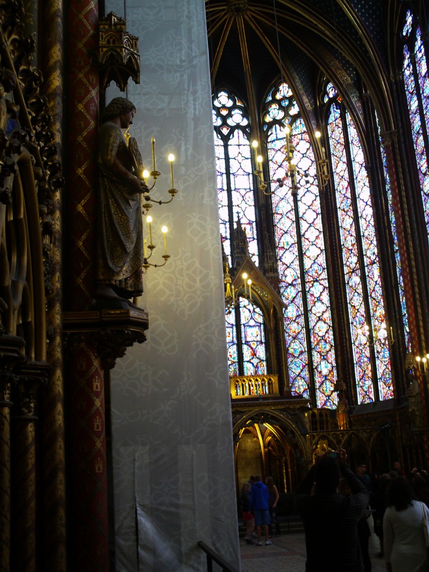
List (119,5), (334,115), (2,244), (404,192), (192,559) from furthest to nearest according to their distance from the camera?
1. (334,115)
2. (404,192)
3. (119,5)
4. (192,559)
5. (2,244)

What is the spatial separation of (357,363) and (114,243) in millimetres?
15750

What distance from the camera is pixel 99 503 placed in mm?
4488

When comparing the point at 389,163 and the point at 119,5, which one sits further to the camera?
the point at 389,163

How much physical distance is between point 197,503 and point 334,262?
1586cm

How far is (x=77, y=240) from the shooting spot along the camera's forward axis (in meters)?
4.89

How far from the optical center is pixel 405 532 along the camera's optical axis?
441 cm

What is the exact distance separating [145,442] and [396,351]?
13.3 metres

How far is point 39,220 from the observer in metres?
4.11

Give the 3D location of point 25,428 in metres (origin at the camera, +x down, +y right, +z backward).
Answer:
(0.86, -1.14, -4.13)

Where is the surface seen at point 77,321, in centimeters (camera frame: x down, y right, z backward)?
(24, -93, -465)

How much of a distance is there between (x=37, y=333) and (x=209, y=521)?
81.6 inches

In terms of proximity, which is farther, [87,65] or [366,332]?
[366,332]

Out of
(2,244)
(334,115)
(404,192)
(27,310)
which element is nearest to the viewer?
(2,244)

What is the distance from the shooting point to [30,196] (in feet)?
13.2

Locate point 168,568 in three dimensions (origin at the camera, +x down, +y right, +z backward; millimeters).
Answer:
(2095, -337, -5078)

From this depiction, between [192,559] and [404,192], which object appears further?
[404,192]

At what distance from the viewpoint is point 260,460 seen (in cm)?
1766

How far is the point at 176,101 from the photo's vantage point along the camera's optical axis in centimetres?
624

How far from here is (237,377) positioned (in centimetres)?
1714

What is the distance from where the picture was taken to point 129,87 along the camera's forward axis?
626cm

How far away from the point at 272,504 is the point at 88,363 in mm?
9242

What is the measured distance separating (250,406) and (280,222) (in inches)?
295
